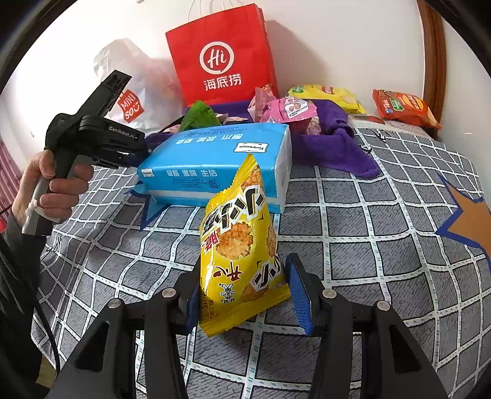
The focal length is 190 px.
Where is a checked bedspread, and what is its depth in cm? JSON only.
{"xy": [368, 221], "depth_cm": 14.4}
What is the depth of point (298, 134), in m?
0.196
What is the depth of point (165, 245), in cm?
16.4
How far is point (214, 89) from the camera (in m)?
0.377
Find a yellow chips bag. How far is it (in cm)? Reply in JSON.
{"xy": [325, 95], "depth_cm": 33.8}
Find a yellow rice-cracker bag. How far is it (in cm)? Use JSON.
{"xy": [239, 242], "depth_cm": 8.9}
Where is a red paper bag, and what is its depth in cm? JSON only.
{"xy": [221, 55], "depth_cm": 31.1}
